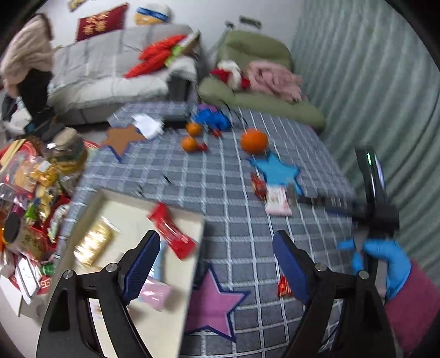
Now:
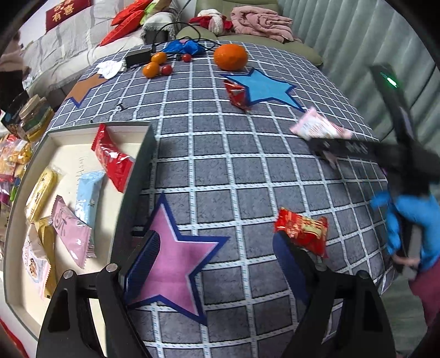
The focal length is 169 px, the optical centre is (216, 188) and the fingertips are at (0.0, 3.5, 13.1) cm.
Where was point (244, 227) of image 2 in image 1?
[260, 286]
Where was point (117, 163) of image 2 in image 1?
[182, 242]
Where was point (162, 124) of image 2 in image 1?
[206, 209]
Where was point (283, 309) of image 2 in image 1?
[280, 333]
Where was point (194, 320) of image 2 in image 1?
[228, 339]
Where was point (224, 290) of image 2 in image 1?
[246, 321]
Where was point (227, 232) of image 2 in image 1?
[250, 289]
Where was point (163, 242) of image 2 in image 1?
[211, 293]
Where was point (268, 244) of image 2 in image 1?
[272, 295]
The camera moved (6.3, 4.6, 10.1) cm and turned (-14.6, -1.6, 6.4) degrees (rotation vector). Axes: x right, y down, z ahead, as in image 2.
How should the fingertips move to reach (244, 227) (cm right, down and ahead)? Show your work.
Same point in image 1: (260, 286)
Lens distortion: too large to triangulate
Depth by eye ≈ 16.1 cm
Right of the camera ≈ 2.8 cm
Down from the camera ≈ 3.8 cm
From the fingertips = (right, down, depth) - fingertips = (2.8, 3.8, 16.1) - (0.0, 3.5, 13.1) = (2.8, 0.3, 3.0) cm
Between the fingers? no
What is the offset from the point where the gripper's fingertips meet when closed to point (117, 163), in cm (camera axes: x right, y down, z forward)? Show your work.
Same point in image 1: (182, 242)
Lens distortion: too large to triangulate
Depth by eye ≈ 14.7 cm
Right of the camera ≈ -9.9 cm
Down from the camera ≈ -2.5 cm
From the fingertips = (right, down, depth) - fingertips = (-9.9, -2.5, 14.7) - (0.0, 3.5, 13.1) = (-9.9, -6.0, 1.6) cm
Between the fingers? no
